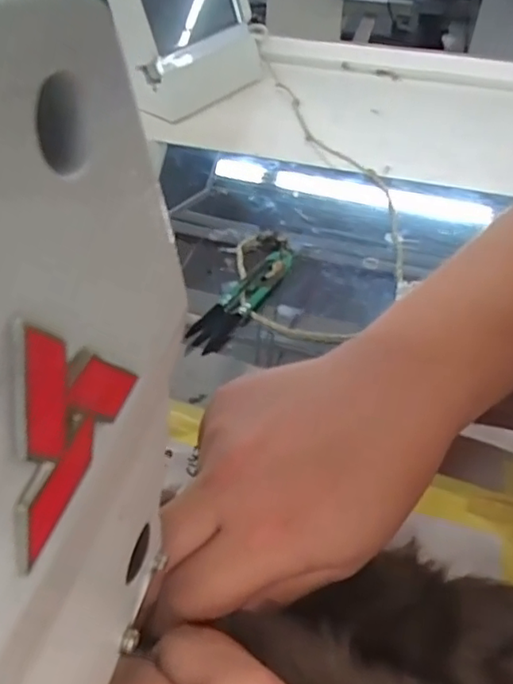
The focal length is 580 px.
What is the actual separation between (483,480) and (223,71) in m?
0.53

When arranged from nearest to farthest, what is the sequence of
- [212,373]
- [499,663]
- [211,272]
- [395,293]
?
[499,663], [212,373], [395,293], [211,272]

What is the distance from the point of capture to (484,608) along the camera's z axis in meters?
0.26

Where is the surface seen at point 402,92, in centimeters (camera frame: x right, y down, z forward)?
(17.2, -29.4, 67.4)

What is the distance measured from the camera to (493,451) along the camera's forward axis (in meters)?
0.33

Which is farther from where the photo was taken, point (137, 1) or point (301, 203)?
point (137, 1)

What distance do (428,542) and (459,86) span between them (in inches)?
22.85

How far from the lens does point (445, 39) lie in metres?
2.49

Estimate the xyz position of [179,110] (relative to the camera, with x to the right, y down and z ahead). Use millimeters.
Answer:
(-84, -253, 617)

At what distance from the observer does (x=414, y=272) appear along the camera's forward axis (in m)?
0.41

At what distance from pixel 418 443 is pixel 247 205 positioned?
0.30 metres

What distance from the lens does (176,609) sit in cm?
21.8

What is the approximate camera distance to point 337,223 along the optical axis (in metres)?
0.46

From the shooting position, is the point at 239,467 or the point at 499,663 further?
the point at 499,663

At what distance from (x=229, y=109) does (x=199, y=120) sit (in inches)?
1.60

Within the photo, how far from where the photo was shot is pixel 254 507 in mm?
209

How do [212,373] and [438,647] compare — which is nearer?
[438,647]

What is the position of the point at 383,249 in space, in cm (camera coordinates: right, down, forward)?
(9.7, -7.1, 44.1)

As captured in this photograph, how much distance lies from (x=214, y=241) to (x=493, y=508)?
0.892 feet

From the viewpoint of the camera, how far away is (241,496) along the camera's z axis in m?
0.21

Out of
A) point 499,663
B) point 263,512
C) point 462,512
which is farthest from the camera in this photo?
point 462,512

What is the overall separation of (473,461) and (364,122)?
1.393 ft

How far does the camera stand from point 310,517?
0.21 meters
